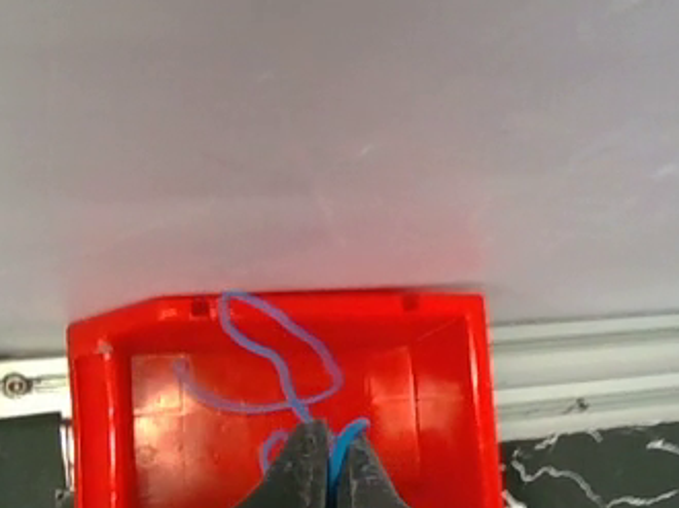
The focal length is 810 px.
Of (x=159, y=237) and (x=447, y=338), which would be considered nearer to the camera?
(x=159, y=237)

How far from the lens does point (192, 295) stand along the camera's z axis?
32.7cm

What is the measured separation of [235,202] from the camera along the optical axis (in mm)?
226

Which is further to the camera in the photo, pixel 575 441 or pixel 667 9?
pixel 575 441

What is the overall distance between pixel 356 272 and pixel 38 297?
123 millimetres

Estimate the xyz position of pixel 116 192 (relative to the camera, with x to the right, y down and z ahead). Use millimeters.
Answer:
(-58, -16, 211)

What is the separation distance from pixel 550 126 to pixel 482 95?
1.08 inches

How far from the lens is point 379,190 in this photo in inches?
8.92

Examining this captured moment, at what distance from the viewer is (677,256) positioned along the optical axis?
342mm

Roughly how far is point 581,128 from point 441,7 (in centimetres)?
7.0

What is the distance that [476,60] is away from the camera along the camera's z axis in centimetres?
16.0

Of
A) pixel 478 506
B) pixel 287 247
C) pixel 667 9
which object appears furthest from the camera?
pixel 478 506

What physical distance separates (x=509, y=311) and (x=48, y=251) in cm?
25.9

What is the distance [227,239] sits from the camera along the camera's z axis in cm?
26.0

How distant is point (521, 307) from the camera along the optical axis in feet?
1.392

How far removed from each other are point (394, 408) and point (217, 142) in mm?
237

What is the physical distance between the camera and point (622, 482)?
43.1cm

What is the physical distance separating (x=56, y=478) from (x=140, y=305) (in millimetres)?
110

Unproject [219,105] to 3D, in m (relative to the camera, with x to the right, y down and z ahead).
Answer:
(-0.025, -0.030, 0.168)

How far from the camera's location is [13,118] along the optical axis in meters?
0.165

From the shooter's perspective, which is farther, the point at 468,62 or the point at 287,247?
the point at 287,247

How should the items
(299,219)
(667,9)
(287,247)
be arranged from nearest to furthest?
(667,9) < (299,219) < (287,247)

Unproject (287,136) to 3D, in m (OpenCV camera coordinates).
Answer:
(-0.012, -0.026, 0.187)
